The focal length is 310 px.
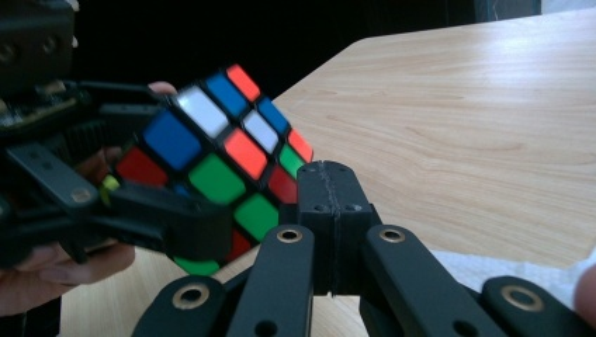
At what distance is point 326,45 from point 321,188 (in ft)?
4.040

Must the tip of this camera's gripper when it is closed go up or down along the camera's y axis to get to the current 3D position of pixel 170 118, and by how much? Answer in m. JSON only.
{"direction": "up", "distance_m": 0.019}

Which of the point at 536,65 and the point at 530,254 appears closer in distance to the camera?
the point at 530,254

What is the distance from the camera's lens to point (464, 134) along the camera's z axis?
0.256 meters

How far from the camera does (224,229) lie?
0.278 ft

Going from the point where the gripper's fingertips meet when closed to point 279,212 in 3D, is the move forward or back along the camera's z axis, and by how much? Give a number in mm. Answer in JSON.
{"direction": "back", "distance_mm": 25}

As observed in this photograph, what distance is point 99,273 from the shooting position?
0.542 feet

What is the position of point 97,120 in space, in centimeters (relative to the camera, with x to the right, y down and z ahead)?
(-8.9, -2.2, 13.6)

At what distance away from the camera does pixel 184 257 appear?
0.280 feet

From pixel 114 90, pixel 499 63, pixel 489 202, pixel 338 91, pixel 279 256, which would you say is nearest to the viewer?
pixel 279 256

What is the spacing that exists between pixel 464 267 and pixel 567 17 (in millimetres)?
342

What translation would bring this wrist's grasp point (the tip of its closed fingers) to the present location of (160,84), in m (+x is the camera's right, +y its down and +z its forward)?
(-0.088, -0.055, 0.065)

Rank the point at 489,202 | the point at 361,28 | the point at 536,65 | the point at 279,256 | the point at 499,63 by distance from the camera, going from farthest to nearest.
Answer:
the point at 361,28 > the point at 499,63 > the point at 536,65 > the point at 489,202 > the point at 279,256

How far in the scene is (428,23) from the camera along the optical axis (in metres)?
1.194

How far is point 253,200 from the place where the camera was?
0.286ft

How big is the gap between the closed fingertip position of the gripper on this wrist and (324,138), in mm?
241

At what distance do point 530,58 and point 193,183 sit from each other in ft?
1.175

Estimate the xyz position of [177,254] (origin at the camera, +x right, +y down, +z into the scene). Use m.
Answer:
(-0.033, 0.024, 0.085)

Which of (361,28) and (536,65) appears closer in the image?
(536,65)

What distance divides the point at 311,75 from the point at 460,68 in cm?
26.1

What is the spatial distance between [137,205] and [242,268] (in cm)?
17.5

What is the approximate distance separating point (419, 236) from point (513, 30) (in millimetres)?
322

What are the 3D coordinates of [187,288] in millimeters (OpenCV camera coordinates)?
(-24, 27, 68)

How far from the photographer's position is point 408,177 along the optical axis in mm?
243

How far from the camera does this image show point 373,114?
1.129 ft

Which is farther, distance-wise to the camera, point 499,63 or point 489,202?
point 499,63

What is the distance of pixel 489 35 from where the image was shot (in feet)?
1.239
